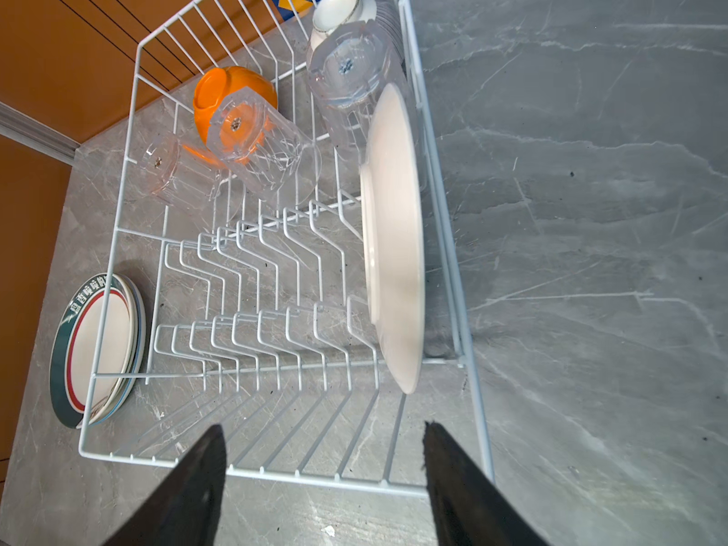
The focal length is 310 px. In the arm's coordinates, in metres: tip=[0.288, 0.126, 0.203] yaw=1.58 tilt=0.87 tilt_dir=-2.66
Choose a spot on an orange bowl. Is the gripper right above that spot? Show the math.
Orange bowl: at (221, 82)
Where the gripper would land: (430, 387)
Gap right in the picture ≈ -0.187 m
Gap up in the picture ≈ 0.314 m
Picture right, in the arm's axes = (cos(yaw), sin(yaw)) = (cos(1.58), sin(1.58)) = (-0.009, 1.000)
Picture up, in the arm's axes = (-sin(yaw), cos(yaw)) = (-1.000, -0.009)
Move = gap right * picture right + gap up * picture up = -0.187 * (-0.009, 1.000) + 0.314 * (-1.000, -0.009) = (-0.312, -0.190) m
Target = tip + move = (0.288, 0.126) + (-0.312, -0.190) = (-0.024, -0.064) m
Length of the move = sqrt((-0.312)^2 + (-0.190)^2) = 0.365 m
Lined up (within 0.02 m)? 0.365 >= 0.02, so no
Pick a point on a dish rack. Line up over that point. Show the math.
Dish rack: at (266, 359)
Where the gripper would land: (430, 387)
Gap right in the picture ≈ -0.172 m
Gap up in the picture ≈ 0.024 m
Picture right, in the arm's axes = (cos(yaw), sin(yaw)) = (cos(1.58), sin(1.58)) = (-0.009, 1.000)
Picture up, in the arm's axes = (-sin(yaw), cos(yaw)) = (-1.000, -0.009)
Move = gap right * picture right + gap up * picture up = -0.172 * (-0.009, 1.000) + 0.024 * (-1.000, -0.009) = (-0.022, -0.172) m
Target = tip + move = (0.288, 0.126) + (-0.022, -0.172) = (0.266, -0.046) m
Length of the move = sqrt((-0.022)^2 + (-0.172)^2) = 0.173 m
Already lined up (within 0.02 m)? 0.173 >= 0.02, so no
